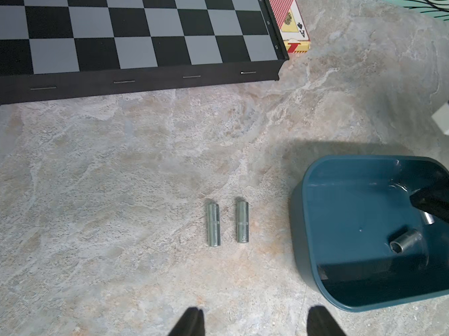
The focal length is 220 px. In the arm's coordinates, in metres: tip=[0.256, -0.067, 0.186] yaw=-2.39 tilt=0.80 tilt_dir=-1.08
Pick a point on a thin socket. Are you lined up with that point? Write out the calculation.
Thin socket: pixel (241, 206)
Where the gripper would land if lowered vertically: (217, 283)
Offset right in the image ≈ 0.024 m
Offset up in the image ≈ 0.084 m
Image right, in the arm's axes = (cos(yaw), sin(yaw)) = (cos(-2.39), sin(-2.39)) = (-0.731, -0.683)
Image up, in the arm's axes = (-sin(yaw), cos(yaw)) = (0.683, -0.731)
Move = offset right · image right + offset up · image up = 0.024 · (-0.731, -0.683) + 0.084 · (0.683, -0.731) = (0.040, -0.078) m
New position = tip + move = (0.256, -0.067) + (0.040, -0.078) = (0.296, -0.145) m
Length of the move = √(0.040² + (-0.078)²) = 0.088 m
Lined up (within 0.02 m)? 0.088 ≥ 0.02, so no
